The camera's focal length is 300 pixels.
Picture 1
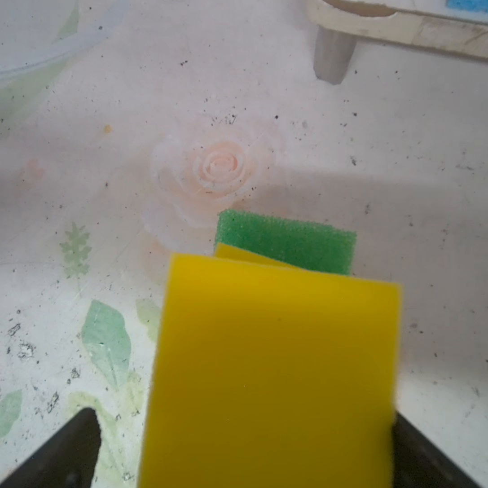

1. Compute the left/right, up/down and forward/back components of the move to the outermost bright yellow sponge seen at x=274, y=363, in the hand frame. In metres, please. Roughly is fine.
Reaching the outermost bright yellow sponge seen at x=274, y=363 means the fingers travel 0.01 meters to the right, 0.02 meters up and 0.00 meters forward.
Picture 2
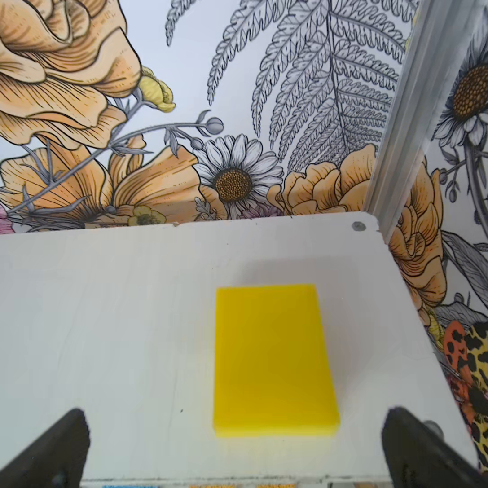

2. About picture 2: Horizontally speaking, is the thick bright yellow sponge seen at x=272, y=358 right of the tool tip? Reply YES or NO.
YES
